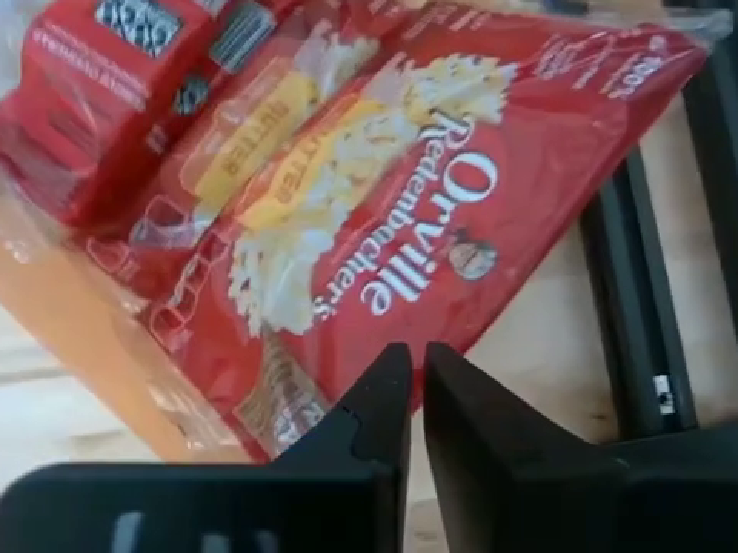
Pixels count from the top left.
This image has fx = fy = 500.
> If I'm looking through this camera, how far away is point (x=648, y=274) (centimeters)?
roughly 18.0 centimetres
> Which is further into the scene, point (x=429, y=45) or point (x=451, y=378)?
point (x=429, y=45)
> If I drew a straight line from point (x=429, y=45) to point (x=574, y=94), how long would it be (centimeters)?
roughly 5.0 centimetres
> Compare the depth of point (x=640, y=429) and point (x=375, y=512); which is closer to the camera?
point (x=375, y=512)
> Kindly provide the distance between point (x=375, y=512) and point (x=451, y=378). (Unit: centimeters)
roughly 5.3 centimetres
